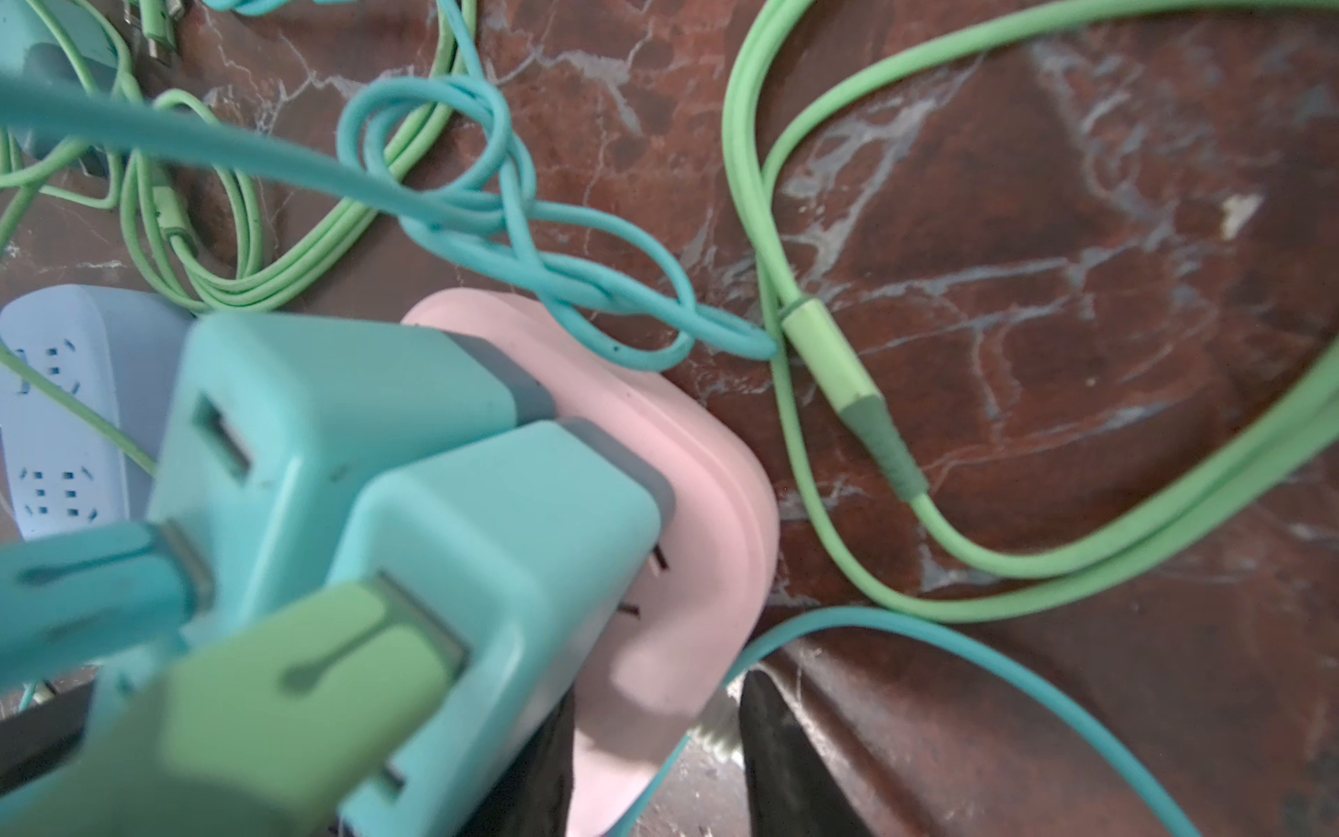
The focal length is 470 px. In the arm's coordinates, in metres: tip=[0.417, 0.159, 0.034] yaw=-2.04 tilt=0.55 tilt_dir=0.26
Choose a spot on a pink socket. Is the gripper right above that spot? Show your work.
Pink socket: pixel (674, 552)
Going straight down, the gripper lands at: (647, 690)
Offset right in the image ≈ 0.005 m
Offset up in the image ≈ 0.027 m
Image right, in the arm's axes = (cos(yaw), sin(yaw)) = (cos(-2.04), sin(-2.04)) = (-0.452, -0.892)
Image up, in the arm's axes = (-sin(yaw), cos(yaw)) = (0.892, -0.452)
Move = offset right * image right + offset up * image up = 0.005 * (-0.452, -0.892) + 0.027 * (0.892, -0.452) = (0.022, -0.017) m
Goal = tip + move = (0.417, 0.159) + (0.022, -0.017) = (0.439, 0.142) m
Distance to move = sqrt(0.022^2 + (-0.017)^2) = 0.028 m
Lined up (within 0.02 m)? 0.028 >= 0.02, so no
